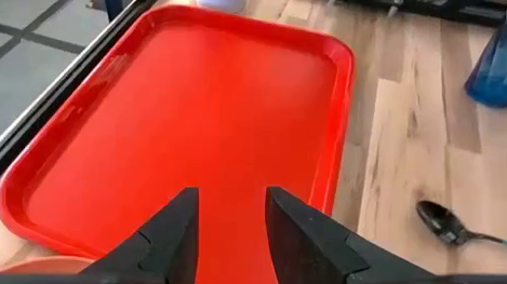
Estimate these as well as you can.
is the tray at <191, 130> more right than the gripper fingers no
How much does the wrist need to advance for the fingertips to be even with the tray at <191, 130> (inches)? 13.5 in ahead.
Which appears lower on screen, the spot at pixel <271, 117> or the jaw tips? The jaw tips are lower in the 2D image.
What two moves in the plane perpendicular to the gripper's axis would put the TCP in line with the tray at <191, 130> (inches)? It's 1.1 in left and 3.4 in down.
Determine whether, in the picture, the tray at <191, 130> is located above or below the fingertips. The tray at <191, 130> appears above the fingertips in the picture.
